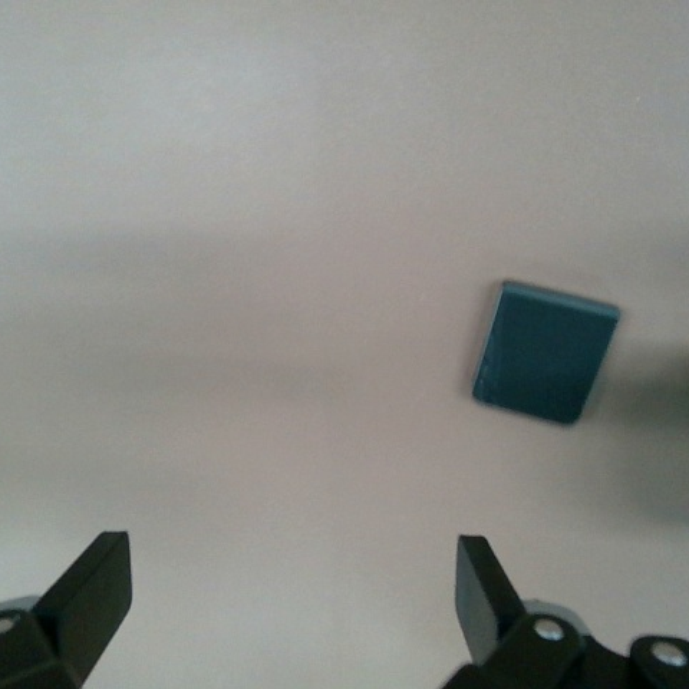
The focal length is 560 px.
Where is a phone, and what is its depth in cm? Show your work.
Pixel: (546, 352)
Edge pixels: (527, 416), (561, 293)
Size in the image = sqrt((561 - 527)^2 + (416 - 293)^2) = 128 px
True size ≈ 8.8 cm
Distance from the camera = focal length * true size / size in the image = 560 * 8.8 / 128 = 38.5 cm
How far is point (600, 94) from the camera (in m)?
0.309
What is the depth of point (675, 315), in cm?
33.8
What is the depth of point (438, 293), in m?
0.372
